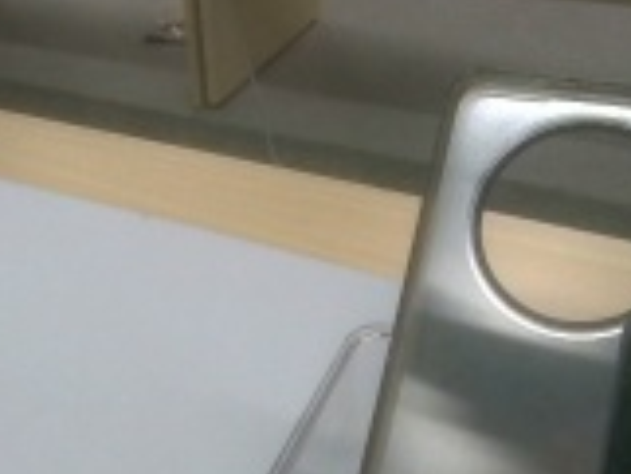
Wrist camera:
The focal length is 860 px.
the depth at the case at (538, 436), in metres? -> ~0.226 metres
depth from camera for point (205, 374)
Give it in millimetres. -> ~335 millimetres
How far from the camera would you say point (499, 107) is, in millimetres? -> ~236 millimetres
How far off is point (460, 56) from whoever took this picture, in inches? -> ~83.8 inches
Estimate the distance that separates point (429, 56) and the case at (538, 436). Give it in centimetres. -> ~197.6 centimetres
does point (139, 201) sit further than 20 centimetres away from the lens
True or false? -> True
